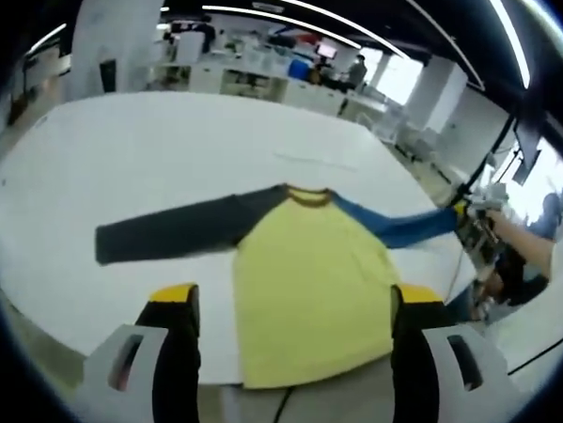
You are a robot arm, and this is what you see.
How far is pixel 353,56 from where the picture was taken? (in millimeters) 5464 millimeters or so.
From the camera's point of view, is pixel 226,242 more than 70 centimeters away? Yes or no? no
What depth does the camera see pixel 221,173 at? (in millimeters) 487 millimeters.
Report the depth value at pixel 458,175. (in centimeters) Its depth is about 156 centimeters.
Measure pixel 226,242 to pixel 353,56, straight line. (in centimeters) They're about 825 centimeters apart.
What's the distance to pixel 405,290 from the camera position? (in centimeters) About 9 centimeters.
